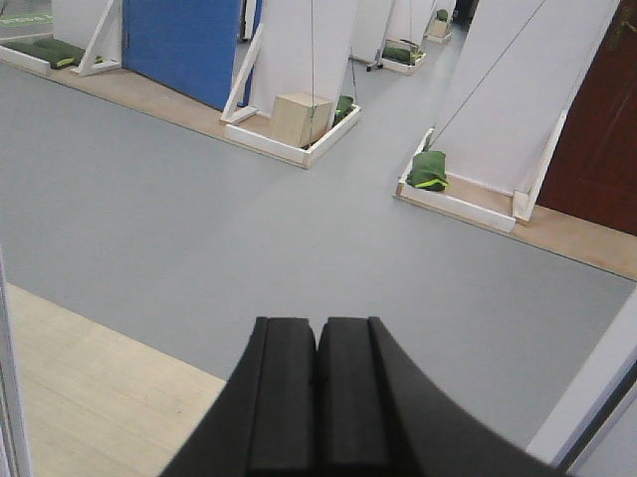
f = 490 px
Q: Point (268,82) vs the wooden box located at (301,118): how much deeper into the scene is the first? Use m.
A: 0.45
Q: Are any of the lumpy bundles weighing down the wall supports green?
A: Yes, they are green.
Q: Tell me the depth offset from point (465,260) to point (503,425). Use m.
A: -0.75
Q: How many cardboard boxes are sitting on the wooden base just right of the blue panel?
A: One
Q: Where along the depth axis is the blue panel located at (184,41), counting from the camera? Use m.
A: 3.08
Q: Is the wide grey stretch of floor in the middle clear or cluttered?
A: Clear
